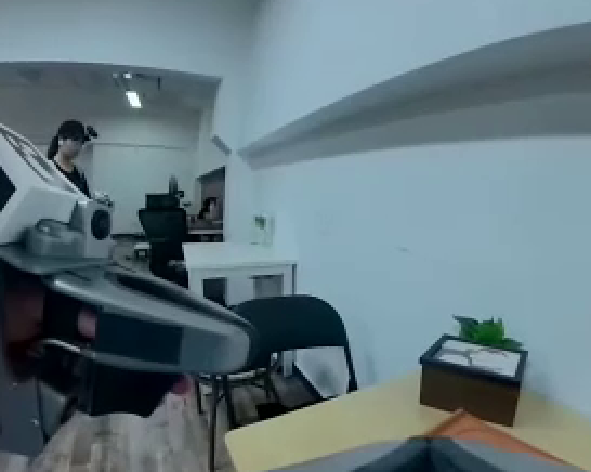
[request] Which of the two, pixel (527, 267) or pixel (286, 345), is further from the camera?
a: pixel (527, 267) b: pixel (286, 345)
[reply] b: pixel (286, 345)
[request] Report the depth value at pixel (276, 258).
a: 134.2 centimetres b: 383.0 centimetres c: 647.1 centimetres d: 226.7 centimetres
[reply] d: 226.7 centimetres
[request] Determine whether pixel (232, 189) is located at a distance greater than 180 centimetres from the camera.
a: No b: Yes
[reply] b: Yes
[request] depth check: pixel (362, 18) beyond pixel (213, 315)?
a: No b: Yes
[reply] b: Yes
[request] From pixel (527, 267), how far is pixel (362, 18)?
a: 109.8 centimetres b: 166.0 centimetres c: 48.0 centimetres d: 72.6 centimetres
[reply] a: 109.8 centimetres
[request] At what distance from the camera does pixel (189, 336) appear?
a: 36.7 centimetres b: 17.0 centimetres c: 7.9 centimetres
[reply] b: 17.0 centimetres
